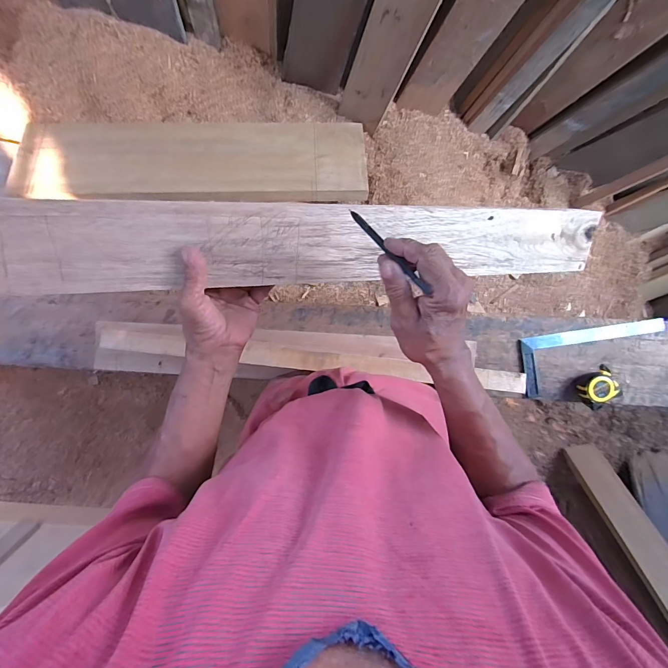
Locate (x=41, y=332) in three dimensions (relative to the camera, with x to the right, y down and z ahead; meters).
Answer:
(-0.652, -0.003, 0.807)

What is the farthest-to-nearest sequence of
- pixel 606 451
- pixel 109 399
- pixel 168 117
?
1. pixel 109 399
2. pixel 606 451
3. pixel 168 117

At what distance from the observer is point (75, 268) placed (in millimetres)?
368

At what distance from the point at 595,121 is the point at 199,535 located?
4.113 feet

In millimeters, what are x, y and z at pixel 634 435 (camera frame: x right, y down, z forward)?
(1038, 352, 1249)

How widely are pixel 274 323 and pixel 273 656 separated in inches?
27.13

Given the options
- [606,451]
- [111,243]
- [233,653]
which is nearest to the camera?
[233,653]

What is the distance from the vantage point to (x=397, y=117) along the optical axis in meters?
0.888

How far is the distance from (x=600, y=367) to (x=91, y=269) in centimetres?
91.9

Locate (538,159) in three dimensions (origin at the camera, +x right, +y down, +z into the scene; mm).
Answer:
(580, -493, 1026)

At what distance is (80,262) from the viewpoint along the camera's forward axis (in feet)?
1.207

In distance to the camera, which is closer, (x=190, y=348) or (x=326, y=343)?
(x=190, y=348)

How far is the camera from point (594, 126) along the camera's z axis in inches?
38.21

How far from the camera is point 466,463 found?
1.353 ft

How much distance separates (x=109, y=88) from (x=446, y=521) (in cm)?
109.2

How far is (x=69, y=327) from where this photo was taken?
2.693 feet

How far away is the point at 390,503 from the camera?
278mm

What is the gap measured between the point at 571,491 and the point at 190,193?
59.50 inches

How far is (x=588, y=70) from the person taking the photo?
78.4 centimetres

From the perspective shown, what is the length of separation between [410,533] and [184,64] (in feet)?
3.421

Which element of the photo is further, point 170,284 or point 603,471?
point 603,471

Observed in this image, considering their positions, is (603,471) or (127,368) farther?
(603,471)

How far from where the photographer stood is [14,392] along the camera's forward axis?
1482 mm
